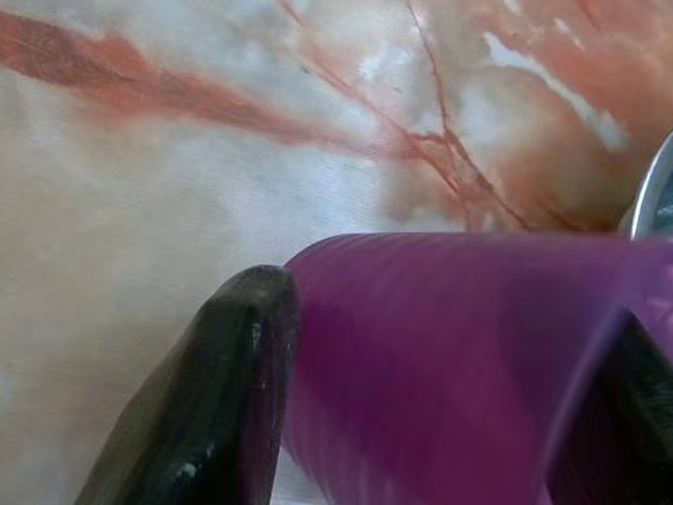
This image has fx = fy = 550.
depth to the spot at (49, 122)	13 centimetres
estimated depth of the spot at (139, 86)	14 centimetres
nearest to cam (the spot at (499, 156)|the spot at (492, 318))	the spot at (492, 318)
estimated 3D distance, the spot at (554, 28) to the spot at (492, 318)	18 centimetres
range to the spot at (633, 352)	7 centimetres
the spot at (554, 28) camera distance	22 centimetres
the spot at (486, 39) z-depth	20 centimetres
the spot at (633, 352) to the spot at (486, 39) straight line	16 centimetres
